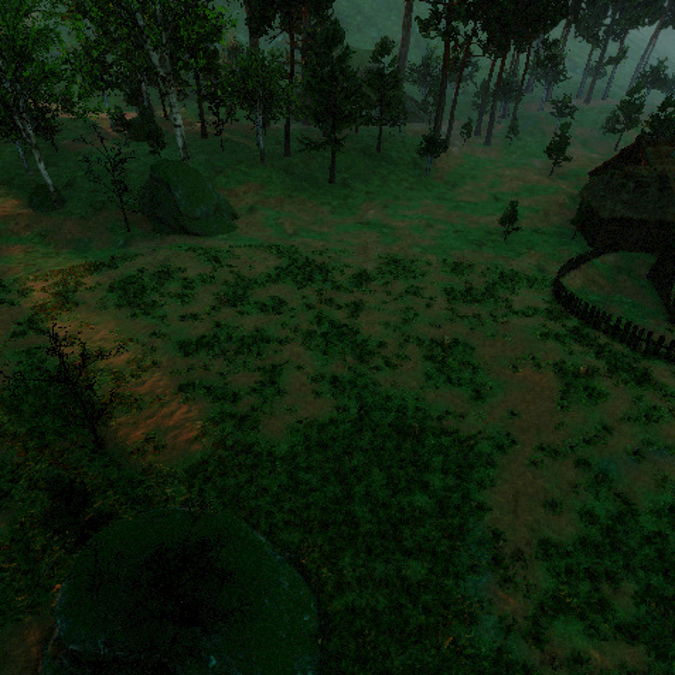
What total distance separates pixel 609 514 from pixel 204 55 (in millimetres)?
61003

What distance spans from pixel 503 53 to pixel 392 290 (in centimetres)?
5141

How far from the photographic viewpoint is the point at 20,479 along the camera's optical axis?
58.5 feet

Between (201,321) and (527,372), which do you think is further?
(201,321)

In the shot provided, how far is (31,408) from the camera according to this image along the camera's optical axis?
2135 cm

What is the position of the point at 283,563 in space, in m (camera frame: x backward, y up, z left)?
(-14.31, -7.40, 1.73)

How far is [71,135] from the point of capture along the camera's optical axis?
57821 mm

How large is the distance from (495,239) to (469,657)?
120ft

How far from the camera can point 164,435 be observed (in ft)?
66.0

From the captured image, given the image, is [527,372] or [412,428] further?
[527,372]

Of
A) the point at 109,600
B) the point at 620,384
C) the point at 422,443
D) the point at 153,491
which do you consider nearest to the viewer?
the point at 109,600

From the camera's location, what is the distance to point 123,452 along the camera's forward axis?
19196mm

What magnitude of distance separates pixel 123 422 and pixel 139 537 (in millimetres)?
8964

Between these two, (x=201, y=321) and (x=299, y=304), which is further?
(x=299, y=304)

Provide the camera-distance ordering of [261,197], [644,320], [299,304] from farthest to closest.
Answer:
[261,197]
[644,320]
[299,304]

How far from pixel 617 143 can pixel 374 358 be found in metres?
66.5

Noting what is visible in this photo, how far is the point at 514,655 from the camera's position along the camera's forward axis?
12929mm

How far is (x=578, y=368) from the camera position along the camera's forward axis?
23230 millimetres

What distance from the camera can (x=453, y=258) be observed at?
1529 inches

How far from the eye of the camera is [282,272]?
34.5m

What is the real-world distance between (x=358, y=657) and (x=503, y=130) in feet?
256

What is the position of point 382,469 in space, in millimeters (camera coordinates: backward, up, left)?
(-18962, -5684, -1972)

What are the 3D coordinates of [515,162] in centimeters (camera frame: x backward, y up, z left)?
(-6510, 2457, -2536)
